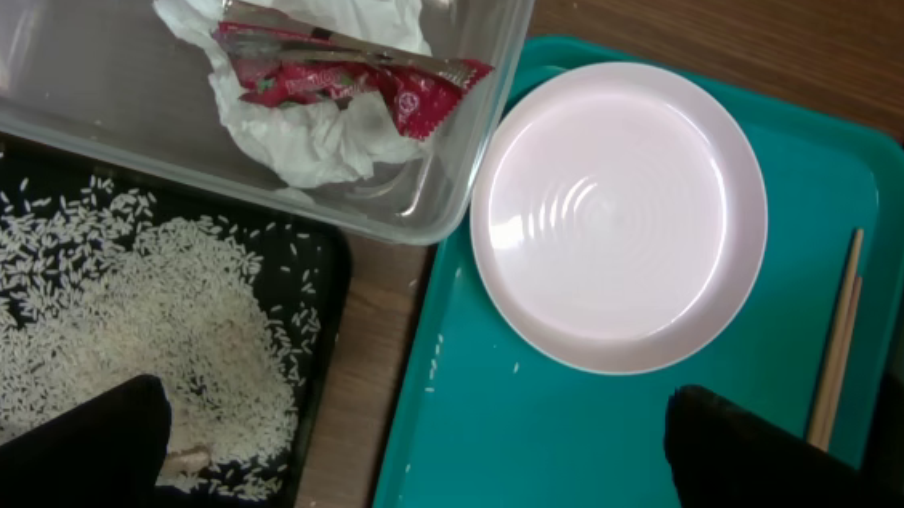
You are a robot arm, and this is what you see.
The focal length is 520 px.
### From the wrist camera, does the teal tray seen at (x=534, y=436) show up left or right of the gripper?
Relative to the gripper, the teal tray seen at (x=534, y=436) is on the right.

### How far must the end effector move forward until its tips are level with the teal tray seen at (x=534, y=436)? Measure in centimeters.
Along the gripper's pointing direction, the teal tray seen at (x=534, y=436) lies ahead of the fingertips by 16.3 centimeters.

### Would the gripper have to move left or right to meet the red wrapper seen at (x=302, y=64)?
From the hand's current position, the red wrapper seen at (x=302, y=64) is to the left.

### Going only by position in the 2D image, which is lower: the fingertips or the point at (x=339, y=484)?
In the 2D image, the point at (x=339, y=484) appears lower than the fingertips.

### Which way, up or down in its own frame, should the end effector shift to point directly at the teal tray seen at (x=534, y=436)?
In gripper coordinates, pointing straight at the teal tray seen at (x=534, y=436) requires the gripper to move down.

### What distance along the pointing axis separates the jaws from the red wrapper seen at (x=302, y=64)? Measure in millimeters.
In the pointing direction, the distance still to close between the jaws and the red wrapper seen at (x=302, y=64) is 189 millimeters.

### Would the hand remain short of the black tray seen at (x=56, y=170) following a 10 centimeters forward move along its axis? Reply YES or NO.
YES.

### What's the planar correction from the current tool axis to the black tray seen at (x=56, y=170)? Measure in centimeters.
The in-plane displacement from the gripper axis to the black tray seen at (x=56, y=170) amounts to 20.7 centimeters to the left and 3.2 centimeters down.

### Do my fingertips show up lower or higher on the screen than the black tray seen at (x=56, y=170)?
In the image, the fingertips appear lower than the black tray seen at (x=56, y=170).

